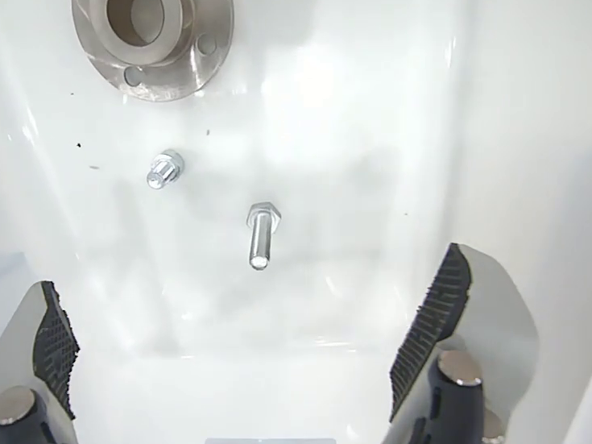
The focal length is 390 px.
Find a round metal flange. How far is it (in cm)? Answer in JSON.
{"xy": [199, 9], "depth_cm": 12.9}
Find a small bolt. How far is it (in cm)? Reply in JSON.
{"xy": [258, 238], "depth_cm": 16.7}
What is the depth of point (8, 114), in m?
0.161
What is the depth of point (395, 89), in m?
0.145
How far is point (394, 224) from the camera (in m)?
0.175
